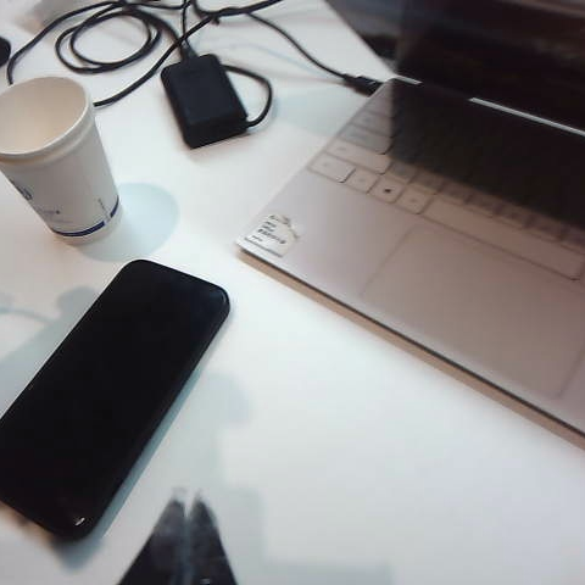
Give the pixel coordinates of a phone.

(x=101, y=393)

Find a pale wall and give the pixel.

This photo doesn't show any pale wall.

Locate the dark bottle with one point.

I'd need a view that shows the dark bottle, and this one doesn't.

